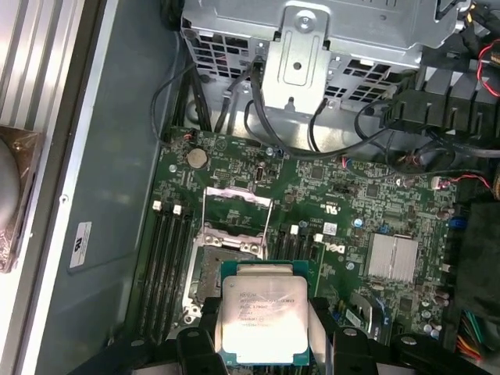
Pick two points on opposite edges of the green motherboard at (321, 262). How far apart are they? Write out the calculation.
Actual span: about 30.6 cm
Opposite edges: (144, 229), (442, 285)
Span in pixels = sqrt((442 - 144)^2 + (285 - 229)^2) = 303 px
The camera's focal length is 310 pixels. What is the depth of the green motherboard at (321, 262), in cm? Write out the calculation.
Distance = focal length * actual span / span in pixels = 310 * 30.6 / 303 = 31.3 cm
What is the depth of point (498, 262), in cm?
24.1
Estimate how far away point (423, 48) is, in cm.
23.8
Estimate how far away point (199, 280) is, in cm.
30.9
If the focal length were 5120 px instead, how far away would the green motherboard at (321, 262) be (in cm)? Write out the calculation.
Distance = focal length * actual span / span in pixels = 5120 * 30.6 / 303 = 517.1 cm
